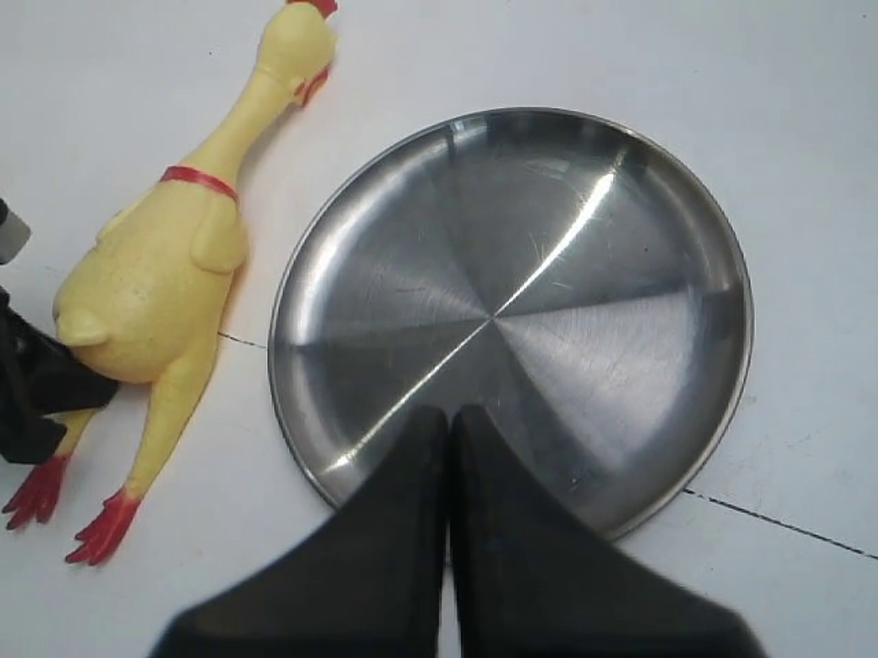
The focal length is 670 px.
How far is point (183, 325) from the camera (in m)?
0.390
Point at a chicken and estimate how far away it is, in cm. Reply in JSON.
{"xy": [152, 274], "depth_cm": 38.0}
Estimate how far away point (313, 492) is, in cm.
37.8
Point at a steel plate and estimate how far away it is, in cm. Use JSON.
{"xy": [549, 274], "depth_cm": 39.1}
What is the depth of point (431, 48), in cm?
49.0
